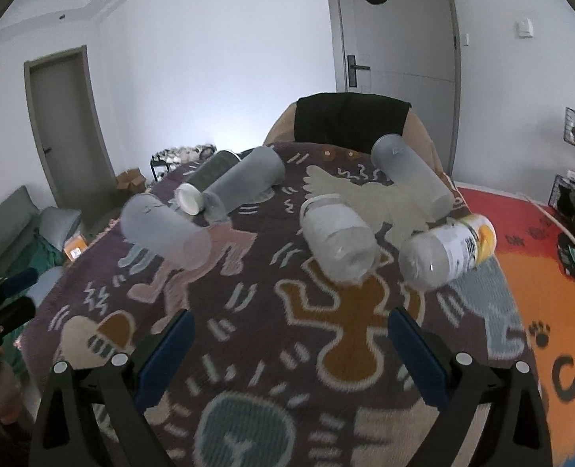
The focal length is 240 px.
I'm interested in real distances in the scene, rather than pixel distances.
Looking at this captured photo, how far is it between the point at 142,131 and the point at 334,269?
258.2 cm

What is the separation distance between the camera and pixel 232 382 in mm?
181

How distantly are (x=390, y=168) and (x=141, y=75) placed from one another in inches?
95.64

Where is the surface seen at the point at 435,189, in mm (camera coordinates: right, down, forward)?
(232, -70, 327)

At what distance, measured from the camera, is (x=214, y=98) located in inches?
66.85

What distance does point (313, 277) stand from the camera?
27.8cm

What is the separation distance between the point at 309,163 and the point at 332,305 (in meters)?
0.381

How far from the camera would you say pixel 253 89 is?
1.601 metres

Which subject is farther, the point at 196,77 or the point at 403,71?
the point at 196,77

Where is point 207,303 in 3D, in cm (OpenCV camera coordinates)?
(-9.2, 8.0, 26.0)

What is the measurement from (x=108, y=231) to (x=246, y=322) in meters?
0.379

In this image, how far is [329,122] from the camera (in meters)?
0.612

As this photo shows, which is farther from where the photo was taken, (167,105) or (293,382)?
(167,105)

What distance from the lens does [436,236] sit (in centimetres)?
21.8

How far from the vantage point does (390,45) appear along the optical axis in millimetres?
1149

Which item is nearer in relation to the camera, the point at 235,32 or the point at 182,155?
the point at 235,32

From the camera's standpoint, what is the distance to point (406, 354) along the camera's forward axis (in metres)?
0.084
